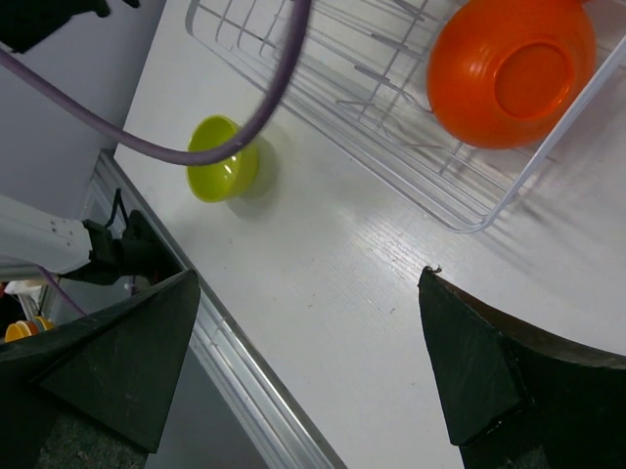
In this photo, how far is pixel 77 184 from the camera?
80.9 centimetres

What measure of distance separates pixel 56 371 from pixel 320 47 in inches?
18.31

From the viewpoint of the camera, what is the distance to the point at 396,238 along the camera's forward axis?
0.398m

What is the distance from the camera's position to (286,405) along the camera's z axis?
48.6 cm

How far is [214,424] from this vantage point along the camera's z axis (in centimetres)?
56.8

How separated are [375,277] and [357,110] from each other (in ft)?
0.604

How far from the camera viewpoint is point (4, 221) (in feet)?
1.360

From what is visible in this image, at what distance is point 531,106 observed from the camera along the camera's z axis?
240 millimetres

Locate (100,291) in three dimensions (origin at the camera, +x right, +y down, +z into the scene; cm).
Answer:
(-45.7, 12.2, 79.1)

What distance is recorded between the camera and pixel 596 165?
29.7cm

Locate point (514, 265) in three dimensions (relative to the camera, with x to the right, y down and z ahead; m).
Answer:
(0.167, 0.028, 0.331)

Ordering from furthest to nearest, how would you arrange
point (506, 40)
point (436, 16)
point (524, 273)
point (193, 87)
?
1. point (193, 87)
2. point (436, 16)
3. point (524, 273)
4. point (506, 40)

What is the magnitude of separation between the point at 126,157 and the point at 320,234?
1.622ft

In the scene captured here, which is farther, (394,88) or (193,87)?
(193,87)

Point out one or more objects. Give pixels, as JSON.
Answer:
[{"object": "purple cable", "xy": [264, 107]}]

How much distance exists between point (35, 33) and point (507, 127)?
304 millimetres

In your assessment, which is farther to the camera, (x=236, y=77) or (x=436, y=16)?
(x=236, y=77)

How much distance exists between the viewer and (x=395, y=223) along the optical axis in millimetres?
399
